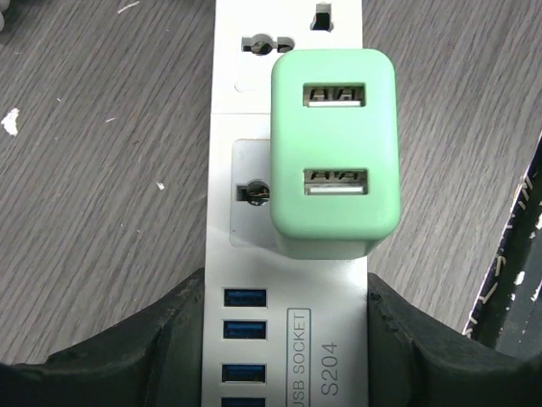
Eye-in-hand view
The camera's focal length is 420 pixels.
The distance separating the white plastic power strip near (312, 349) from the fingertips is 1.4 inches.
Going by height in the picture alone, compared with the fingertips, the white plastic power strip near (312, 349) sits lower.
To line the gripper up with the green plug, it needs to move 0.4 inches right.
